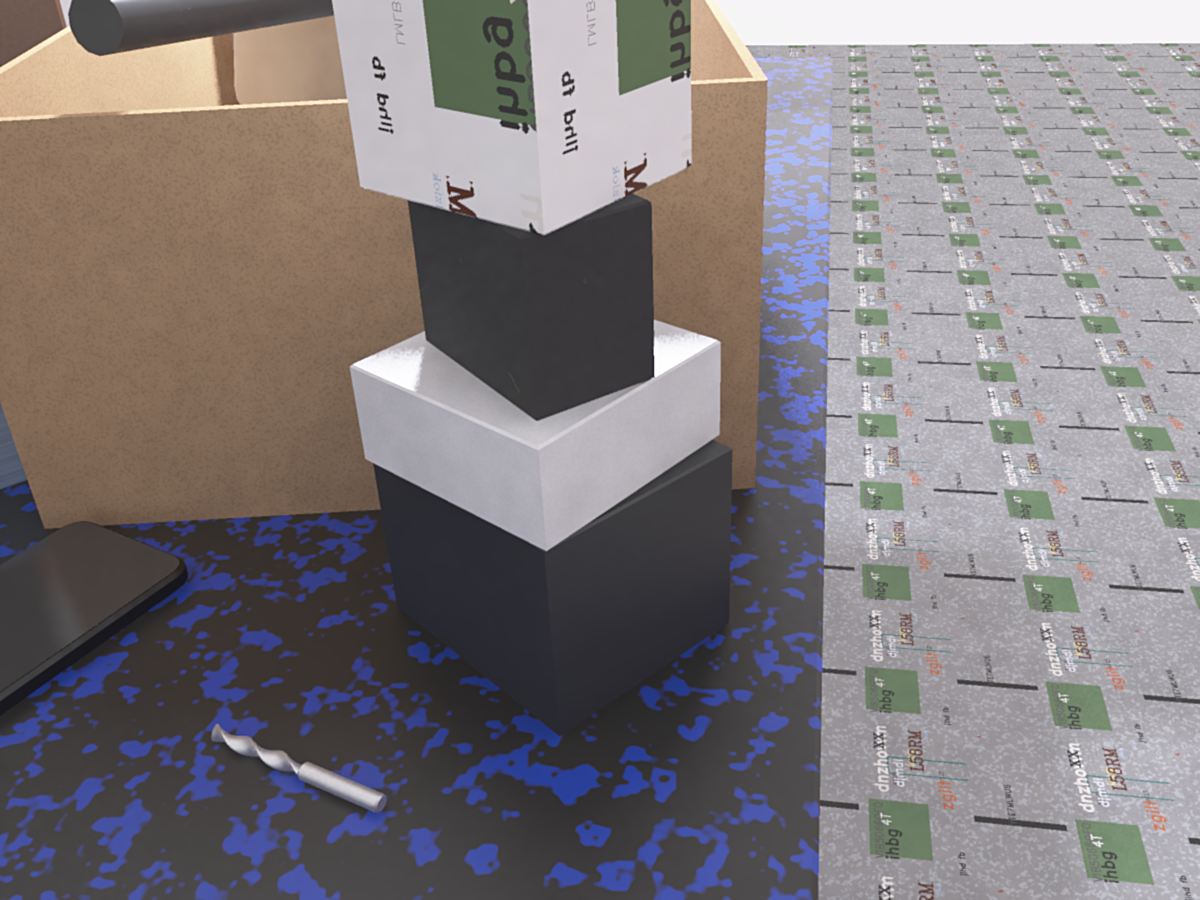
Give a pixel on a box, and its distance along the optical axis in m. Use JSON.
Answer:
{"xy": [541, 302], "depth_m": 0.315}

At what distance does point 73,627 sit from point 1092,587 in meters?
1.606

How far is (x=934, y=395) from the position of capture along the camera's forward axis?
2249 mm

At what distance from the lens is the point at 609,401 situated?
34.0 cm

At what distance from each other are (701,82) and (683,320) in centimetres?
9.1

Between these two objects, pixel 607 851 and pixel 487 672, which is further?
pixel 487 672

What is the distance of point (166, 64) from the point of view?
666mm

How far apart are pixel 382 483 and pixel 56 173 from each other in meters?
0.161

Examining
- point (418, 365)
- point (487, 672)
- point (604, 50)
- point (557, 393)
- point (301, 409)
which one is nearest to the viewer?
point (604, 50)

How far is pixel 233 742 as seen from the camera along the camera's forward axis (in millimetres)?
377

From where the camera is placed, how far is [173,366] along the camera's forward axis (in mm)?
458

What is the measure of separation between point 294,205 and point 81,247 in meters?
0.081

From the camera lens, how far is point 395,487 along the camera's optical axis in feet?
1.311

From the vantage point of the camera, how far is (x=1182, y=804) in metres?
1.384

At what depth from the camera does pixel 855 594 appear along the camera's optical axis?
174.4 centimetres

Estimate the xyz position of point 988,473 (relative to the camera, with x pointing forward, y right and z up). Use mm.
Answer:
(2008, 664, -40)

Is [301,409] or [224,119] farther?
[301,409]

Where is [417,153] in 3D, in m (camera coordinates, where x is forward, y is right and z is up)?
(0.318, -0.049, 0.080)
